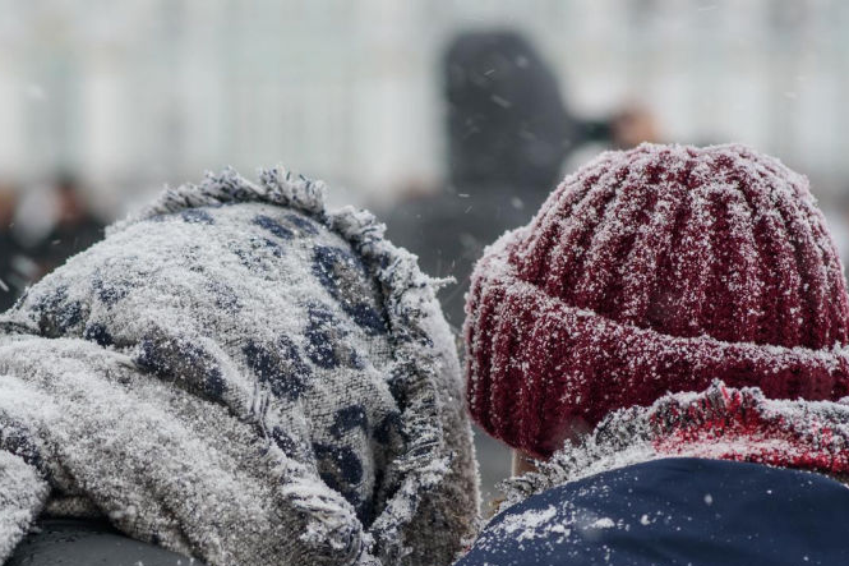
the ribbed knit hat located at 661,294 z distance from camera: 1.45m.
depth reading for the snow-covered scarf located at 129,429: 1.36m.
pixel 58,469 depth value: 1.34m.
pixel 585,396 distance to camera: 1.46m.
